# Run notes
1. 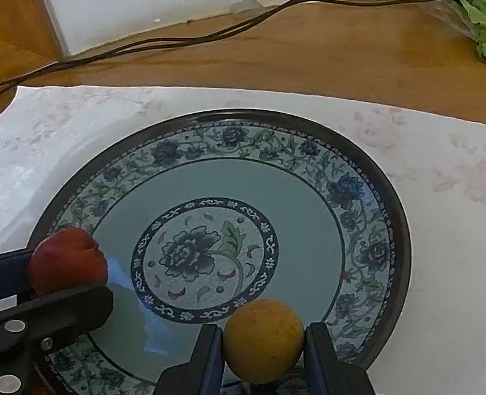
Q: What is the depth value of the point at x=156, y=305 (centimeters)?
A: 14.9 centimeters, roughly.
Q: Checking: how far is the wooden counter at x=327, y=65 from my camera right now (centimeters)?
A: I'd say 29.9 centimeters.
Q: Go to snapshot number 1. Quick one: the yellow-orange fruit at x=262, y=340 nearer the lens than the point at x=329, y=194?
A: yes
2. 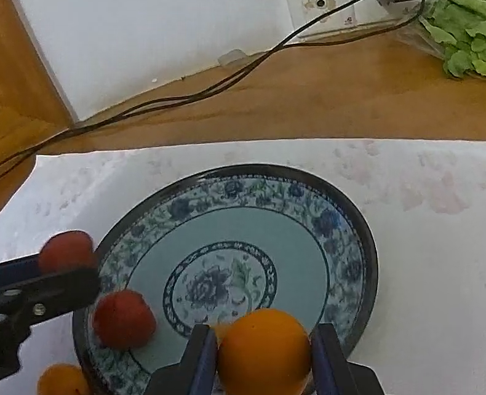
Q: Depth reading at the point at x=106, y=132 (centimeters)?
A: Roughly 43.9 centimeters.
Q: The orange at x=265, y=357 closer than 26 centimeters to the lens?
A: yes
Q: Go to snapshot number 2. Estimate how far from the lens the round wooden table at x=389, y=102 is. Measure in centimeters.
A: Somewhere near 32.4 centimeters.
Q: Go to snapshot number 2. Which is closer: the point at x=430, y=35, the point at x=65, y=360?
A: The point at x=65, y=360 is the nearer one.
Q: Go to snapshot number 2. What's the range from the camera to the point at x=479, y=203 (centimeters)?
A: 20.2 centimeters or so.
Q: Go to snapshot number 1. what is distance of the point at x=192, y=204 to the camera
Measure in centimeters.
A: Its depth is about 18.7 centimeters.
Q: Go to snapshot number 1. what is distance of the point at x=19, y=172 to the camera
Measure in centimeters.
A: Close to 24.7 centimeters.
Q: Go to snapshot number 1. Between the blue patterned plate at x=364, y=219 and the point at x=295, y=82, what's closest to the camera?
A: The blue patterned plate at x=364, y=219 is closer to the camera.
